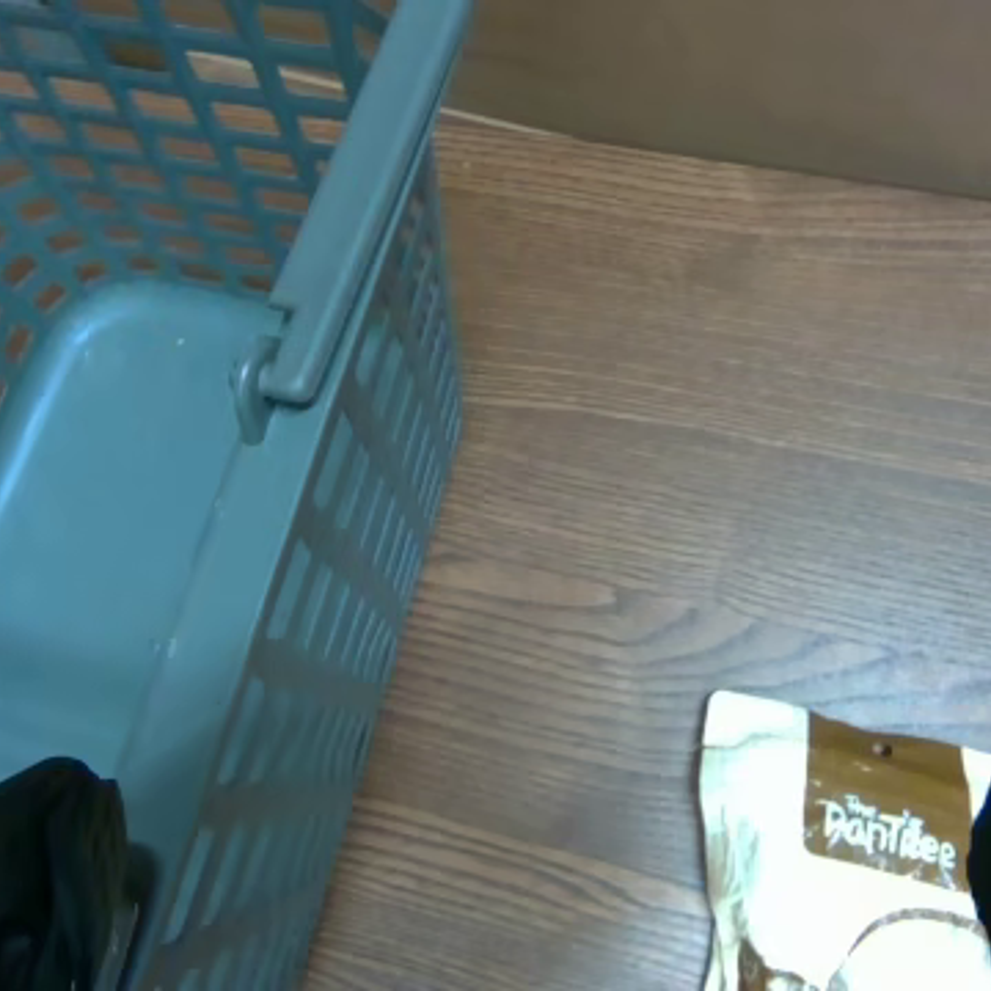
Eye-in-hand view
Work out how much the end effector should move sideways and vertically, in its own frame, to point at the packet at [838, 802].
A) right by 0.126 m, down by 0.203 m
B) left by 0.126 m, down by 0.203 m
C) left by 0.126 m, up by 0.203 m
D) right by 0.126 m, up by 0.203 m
A)
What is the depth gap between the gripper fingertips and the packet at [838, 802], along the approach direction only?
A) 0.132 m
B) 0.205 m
B)
